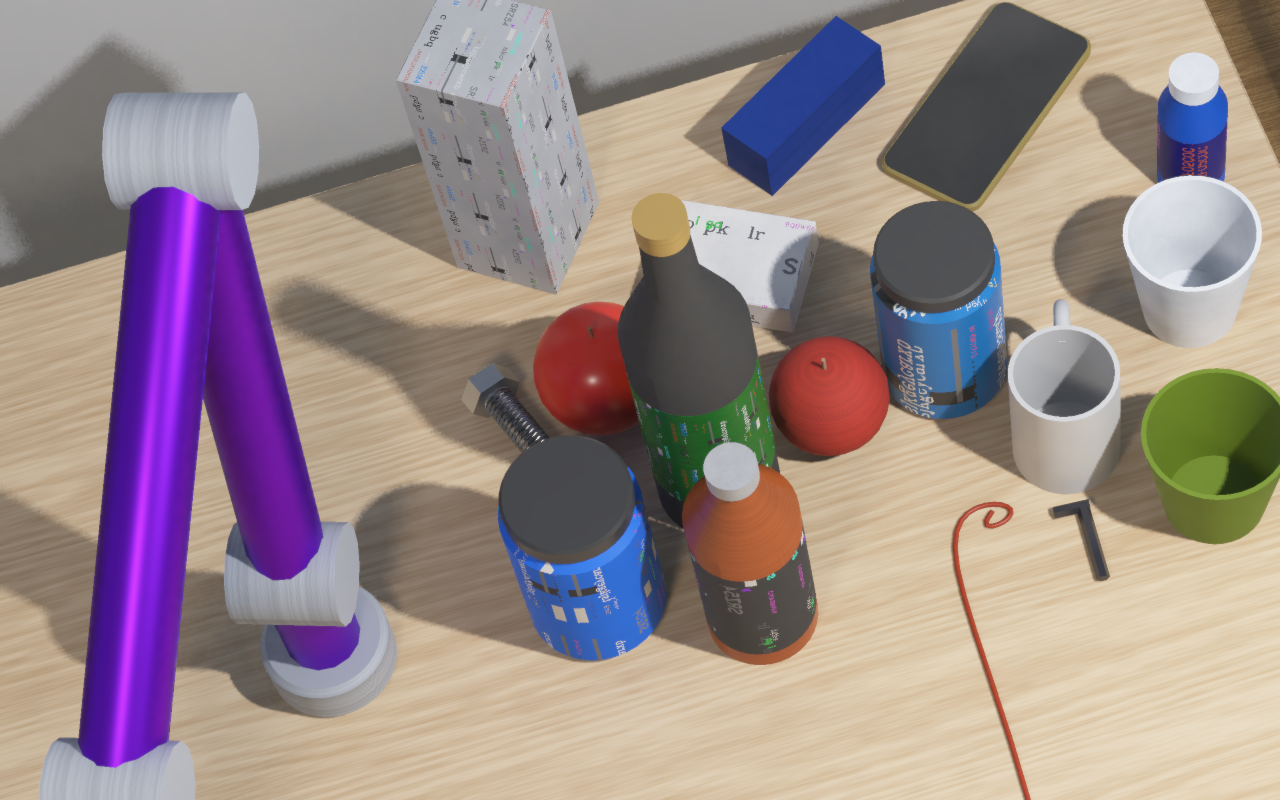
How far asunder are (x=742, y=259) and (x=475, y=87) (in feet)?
0.75

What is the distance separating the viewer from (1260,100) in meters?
2.98

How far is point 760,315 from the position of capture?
207.8 centimetres

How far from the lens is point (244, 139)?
1.68m

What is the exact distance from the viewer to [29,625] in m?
2.05

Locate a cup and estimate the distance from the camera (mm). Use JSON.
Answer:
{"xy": [1214, 452], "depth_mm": 2000}

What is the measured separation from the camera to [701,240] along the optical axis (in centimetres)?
209.7

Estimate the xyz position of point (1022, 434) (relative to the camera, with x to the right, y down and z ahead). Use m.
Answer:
(0.226, 0.020, 1.969)

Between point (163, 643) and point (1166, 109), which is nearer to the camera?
point (163, 643)

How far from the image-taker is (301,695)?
6.463ft

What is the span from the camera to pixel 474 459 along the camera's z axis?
2.07m

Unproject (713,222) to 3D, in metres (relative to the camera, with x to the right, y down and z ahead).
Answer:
(0.046, -0.112, 2.102)

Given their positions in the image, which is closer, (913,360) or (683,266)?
(683,266)

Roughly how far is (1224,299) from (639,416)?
1.179 ft

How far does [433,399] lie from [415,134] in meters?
0.18

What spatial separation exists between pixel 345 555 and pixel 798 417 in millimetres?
290

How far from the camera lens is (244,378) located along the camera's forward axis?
1771mm

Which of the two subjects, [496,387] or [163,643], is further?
[496,387]
